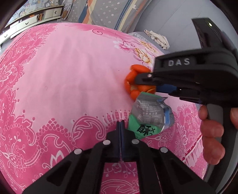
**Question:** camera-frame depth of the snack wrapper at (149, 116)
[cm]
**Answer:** 10.0cm

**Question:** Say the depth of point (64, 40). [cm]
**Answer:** 14.8cm

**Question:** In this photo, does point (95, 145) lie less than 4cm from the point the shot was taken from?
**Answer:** no

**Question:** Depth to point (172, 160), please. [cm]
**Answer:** 5.3cm

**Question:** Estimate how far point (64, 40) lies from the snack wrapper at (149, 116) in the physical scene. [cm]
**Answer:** 22.8cm

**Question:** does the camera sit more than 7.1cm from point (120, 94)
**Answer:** yes

